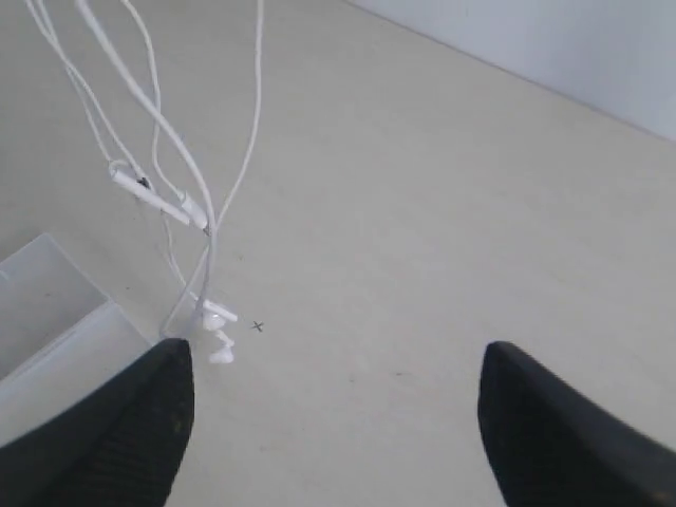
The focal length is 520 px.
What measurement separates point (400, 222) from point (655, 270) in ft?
0.65

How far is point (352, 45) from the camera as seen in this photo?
0.59 meters

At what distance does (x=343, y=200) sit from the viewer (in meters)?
0.45

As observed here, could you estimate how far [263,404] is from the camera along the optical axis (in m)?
0.35

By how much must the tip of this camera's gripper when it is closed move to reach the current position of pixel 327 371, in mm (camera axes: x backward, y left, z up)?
(-241, 5, -64)

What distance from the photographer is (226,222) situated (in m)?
0.44

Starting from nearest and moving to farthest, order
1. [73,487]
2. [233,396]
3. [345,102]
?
[73,487] → [233,396] → [345,102]

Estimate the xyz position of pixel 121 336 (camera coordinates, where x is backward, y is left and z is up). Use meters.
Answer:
(-0.378, 0.154, -0.075)

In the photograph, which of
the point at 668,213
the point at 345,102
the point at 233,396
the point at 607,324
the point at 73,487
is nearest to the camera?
the point at 73,487

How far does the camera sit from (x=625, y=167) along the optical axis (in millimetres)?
473

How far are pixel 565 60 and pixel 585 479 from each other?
1.655 feet

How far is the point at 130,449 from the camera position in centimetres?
8.6

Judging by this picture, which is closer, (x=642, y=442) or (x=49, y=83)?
(x=642, y=442)

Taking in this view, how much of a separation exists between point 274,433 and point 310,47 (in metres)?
0.42

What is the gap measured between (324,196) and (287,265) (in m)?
0.08

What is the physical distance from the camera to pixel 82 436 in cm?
7.7

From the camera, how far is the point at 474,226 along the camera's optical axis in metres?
0.43

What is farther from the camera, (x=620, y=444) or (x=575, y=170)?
(x=575, y=170)

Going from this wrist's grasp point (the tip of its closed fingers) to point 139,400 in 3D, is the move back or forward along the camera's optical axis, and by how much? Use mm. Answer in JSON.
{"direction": "back", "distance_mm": 30}

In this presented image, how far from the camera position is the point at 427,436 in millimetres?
334

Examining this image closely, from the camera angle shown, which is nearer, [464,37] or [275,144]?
[275,144]

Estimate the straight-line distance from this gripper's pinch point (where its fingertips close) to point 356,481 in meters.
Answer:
0.23

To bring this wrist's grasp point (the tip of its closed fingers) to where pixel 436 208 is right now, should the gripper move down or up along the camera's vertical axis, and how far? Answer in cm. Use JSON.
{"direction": "up", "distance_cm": 5.3}

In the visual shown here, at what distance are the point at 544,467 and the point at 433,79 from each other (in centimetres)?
50.9

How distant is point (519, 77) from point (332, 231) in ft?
0.92

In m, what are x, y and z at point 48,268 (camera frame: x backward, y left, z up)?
(-0.414, 0.227, -0.028)

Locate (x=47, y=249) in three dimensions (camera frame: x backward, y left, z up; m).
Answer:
(-0.424, 0.234, -0.014)
